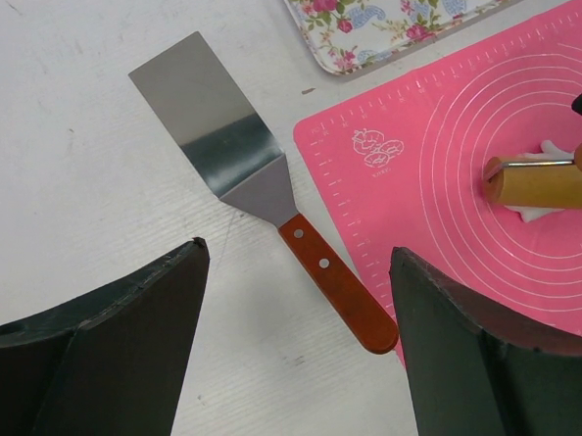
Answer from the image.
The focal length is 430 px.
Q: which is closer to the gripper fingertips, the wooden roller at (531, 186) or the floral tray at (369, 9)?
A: The wooden roller.
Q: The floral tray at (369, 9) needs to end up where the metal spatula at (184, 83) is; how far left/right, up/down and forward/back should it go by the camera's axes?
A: 162 mm left, 74 mm down and 20 mm back.
